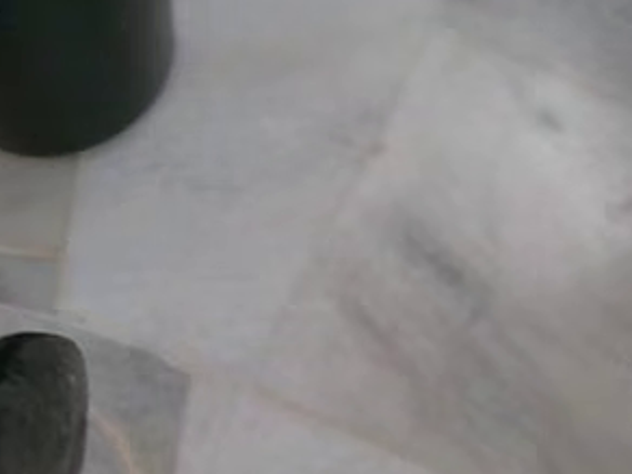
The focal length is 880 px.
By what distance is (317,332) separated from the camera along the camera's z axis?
0.725 m

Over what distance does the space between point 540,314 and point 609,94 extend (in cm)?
23.5

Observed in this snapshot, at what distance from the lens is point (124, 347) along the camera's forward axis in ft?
2.350

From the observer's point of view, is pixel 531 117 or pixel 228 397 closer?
pixel 228 397

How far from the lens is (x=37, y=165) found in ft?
2.606

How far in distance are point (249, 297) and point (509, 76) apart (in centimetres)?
32.4

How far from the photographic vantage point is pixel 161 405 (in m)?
0.697

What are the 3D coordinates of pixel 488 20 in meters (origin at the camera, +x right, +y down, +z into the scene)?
(0.161, -0.202, 0.862)

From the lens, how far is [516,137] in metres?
0.812

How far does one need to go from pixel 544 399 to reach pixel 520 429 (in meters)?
0.033

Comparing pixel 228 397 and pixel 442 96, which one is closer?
pixel 228 397

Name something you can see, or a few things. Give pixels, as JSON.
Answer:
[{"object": "bin", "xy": [42, 7]}]

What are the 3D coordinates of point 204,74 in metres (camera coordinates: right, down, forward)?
(-0.106, -0.149, 0.828)

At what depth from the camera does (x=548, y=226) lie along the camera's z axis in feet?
2.548

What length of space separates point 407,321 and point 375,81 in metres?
0.236

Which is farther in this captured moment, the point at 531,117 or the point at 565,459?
the point at 531,117

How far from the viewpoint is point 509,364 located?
72.0 cm

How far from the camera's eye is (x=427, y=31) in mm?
854
